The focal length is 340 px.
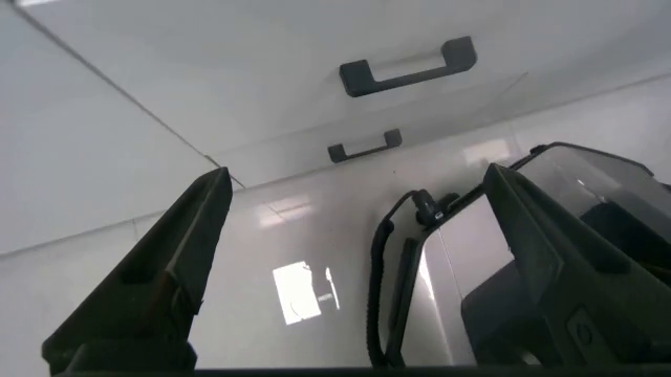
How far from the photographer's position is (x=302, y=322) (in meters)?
0.630

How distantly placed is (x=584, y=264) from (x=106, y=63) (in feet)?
0.760

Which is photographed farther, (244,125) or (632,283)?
(244,125)

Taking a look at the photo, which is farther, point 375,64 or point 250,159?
point 250,159

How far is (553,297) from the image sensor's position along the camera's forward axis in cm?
8.9

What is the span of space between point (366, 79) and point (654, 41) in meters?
0.430

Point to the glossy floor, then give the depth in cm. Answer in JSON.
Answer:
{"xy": [304, 293], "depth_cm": 63.6}

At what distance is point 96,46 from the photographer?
0.570 ft

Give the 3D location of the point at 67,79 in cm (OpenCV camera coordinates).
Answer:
(-14.8, -6.4, 18.8)

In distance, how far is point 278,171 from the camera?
0.513 m

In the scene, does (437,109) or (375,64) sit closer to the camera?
(375,64)

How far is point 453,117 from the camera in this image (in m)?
0.519

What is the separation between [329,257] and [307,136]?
306mm

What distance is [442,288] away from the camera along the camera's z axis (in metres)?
0.435

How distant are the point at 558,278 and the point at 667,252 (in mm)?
586

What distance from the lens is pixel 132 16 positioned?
0.163 m

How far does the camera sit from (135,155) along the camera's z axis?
30.7 centimetres

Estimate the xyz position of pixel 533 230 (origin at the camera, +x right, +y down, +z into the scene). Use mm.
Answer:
(57, 10, 97)
